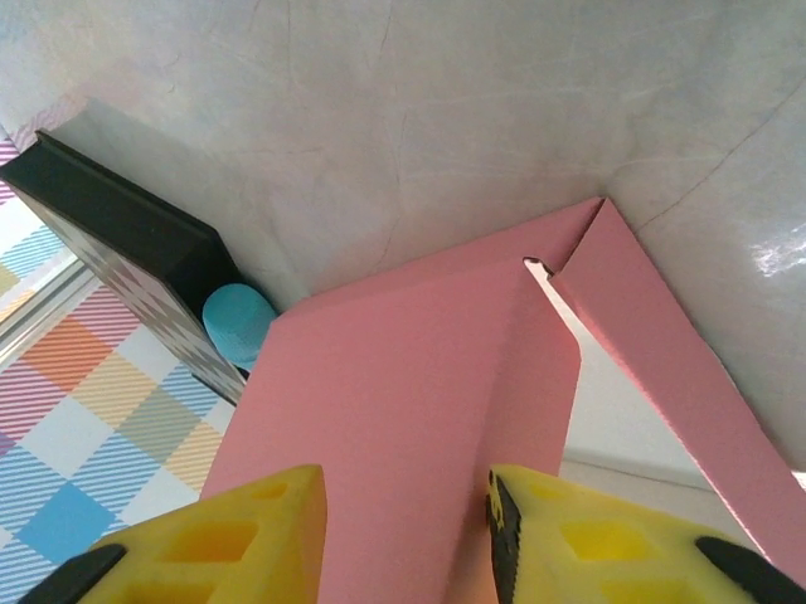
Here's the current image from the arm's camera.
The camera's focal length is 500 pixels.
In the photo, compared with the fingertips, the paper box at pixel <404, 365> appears higher.
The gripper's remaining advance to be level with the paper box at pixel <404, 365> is 0.05 metres.
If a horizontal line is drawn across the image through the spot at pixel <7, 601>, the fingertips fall above it.
